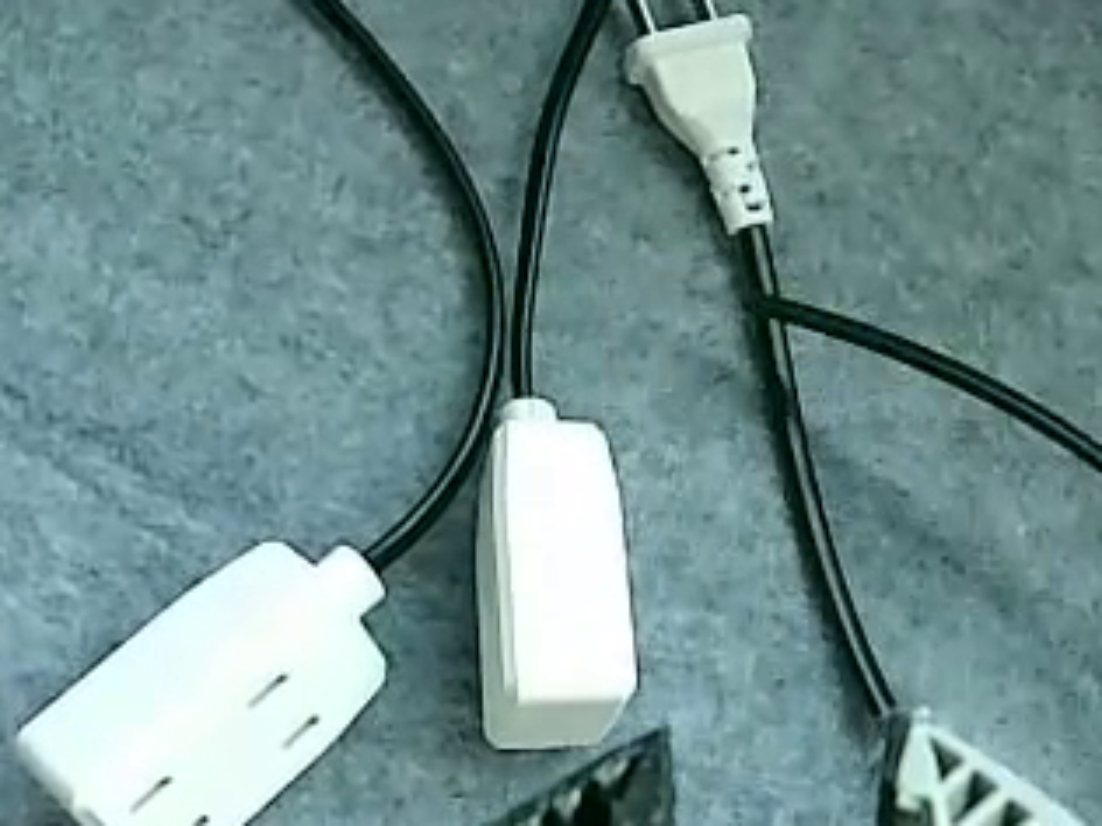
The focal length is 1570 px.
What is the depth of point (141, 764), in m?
0.227
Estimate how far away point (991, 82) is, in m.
0.319
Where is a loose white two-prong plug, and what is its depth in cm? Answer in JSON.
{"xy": [690, 64], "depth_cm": 29.0}
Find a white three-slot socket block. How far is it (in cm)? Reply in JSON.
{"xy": [190, 729], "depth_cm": 23.1}
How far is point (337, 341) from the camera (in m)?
0.275
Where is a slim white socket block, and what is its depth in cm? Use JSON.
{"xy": [551, 575], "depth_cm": 24.6}
